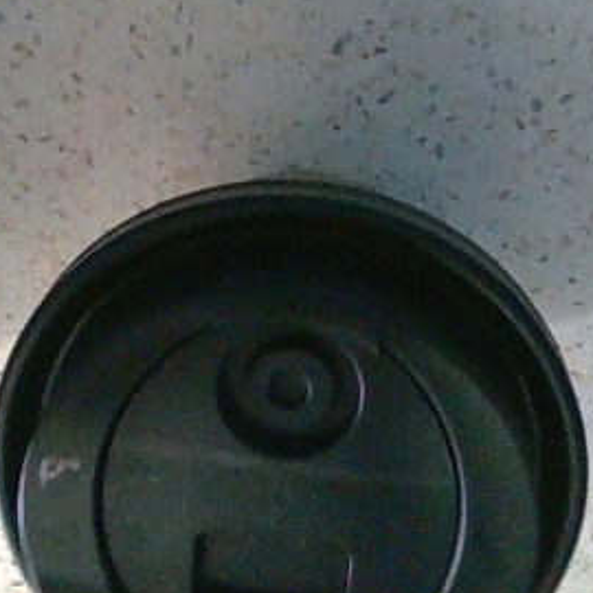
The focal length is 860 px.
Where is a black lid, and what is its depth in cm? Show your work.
Pixel: (291, 444)
Opposite edges: (41, 592), (548, 338)
Span in pixels = sqrt((548 - 41)^2 + (592 - 338)^2) = 567 px
Real span ≈ 7.8 cm
Depth = focal length * real span / span in pixels = 860 * 7.8 / 567 = 11.8 cm
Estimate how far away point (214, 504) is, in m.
0.12
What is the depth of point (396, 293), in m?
0.11
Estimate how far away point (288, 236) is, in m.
0.12
